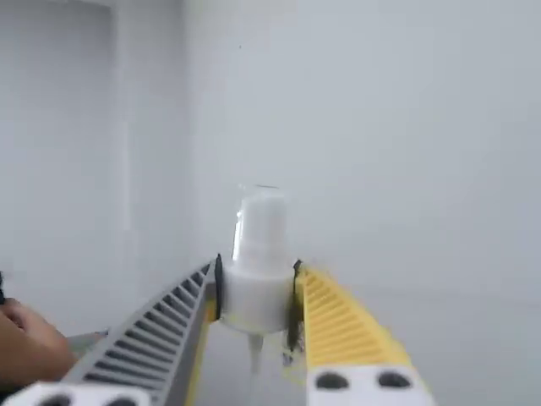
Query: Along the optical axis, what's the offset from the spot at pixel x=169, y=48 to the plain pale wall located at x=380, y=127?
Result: -18.1 inches.
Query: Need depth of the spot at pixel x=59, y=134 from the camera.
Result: 40.7 inches.
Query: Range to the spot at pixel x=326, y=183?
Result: 24.5 inches.
